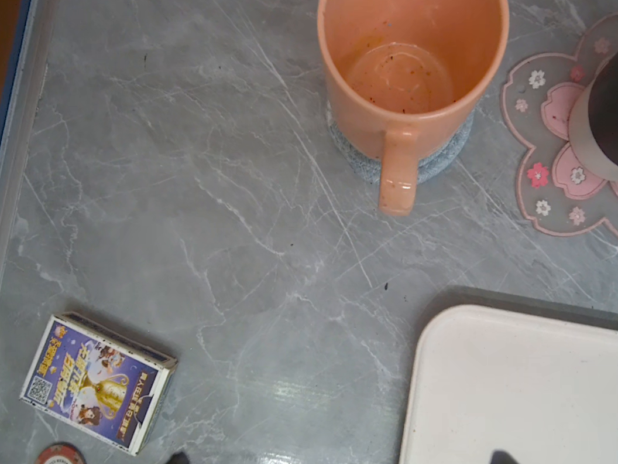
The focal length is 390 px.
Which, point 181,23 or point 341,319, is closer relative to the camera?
point 341,319

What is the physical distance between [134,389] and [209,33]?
24.4 cm

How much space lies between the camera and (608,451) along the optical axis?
0.237 metres

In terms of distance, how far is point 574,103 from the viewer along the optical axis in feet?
0.850

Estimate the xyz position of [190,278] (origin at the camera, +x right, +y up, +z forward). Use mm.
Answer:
(-85, -32, 292)

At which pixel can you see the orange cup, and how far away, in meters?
(405, 29), 0.256 meters

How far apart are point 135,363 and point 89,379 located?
3.3 centimetres

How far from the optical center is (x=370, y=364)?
267 mm

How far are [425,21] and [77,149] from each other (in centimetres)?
26.3

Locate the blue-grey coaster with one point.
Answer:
(445,156)

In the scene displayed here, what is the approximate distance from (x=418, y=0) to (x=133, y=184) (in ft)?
0.745

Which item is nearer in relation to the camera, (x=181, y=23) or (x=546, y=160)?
(x=546, y=160)

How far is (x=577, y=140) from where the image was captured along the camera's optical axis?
0.817ft

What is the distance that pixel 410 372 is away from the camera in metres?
0.263

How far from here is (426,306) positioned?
10.47 inches

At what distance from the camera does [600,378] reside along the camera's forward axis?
0.242m

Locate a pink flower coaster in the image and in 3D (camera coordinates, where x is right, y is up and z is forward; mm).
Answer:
(558,150), at (174, 52, 263)

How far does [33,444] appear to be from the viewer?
11.67 inches

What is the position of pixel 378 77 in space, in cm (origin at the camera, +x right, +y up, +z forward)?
(4.9, 9.8, 27.2)

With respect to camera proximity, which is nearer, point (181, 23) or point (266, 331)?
point (266, 331)
